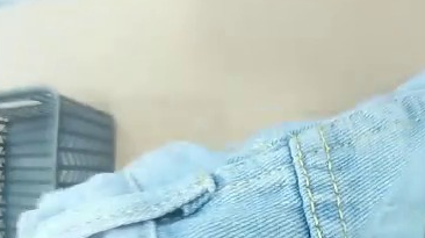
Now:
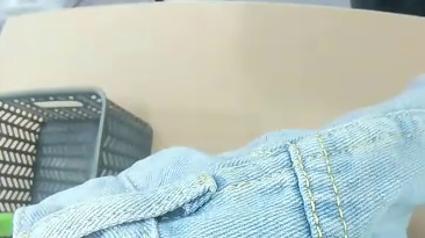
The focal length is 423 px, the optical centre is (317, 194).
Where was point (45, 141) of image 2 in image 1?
[13, 141]
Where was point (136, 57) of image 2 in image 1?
[95, 45]
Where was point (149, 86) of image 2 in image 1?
[110, 75]
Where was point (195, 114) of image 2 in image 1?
[159, 101]
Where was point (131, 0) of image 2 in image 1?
out of view
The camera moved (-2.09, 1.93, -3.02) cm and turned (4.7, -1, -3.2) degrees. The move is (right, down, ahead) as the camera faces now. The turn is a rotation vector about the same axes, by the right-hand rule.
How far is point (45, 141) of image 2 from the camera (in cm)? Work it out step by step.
Match in image 1: (13, 141)
Lens distortion: too large to triangulate
Depth by eye: about 52.9 cm
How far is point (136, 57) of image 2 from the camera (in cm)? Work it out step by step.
Match in image 1: (95, 45)
Lens distortion: too large to triangulate
Depth by eye: about 52.4 cm
